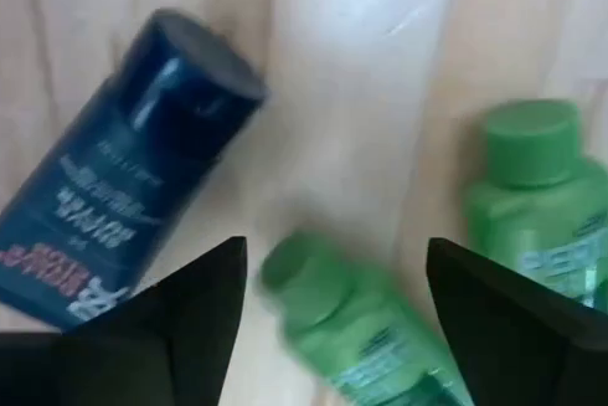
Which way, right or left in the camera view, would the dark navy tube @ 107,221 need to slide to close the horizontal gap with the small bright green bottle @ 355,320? right
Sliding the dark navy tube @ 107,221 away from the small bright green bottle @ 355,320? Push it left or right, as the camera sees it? left
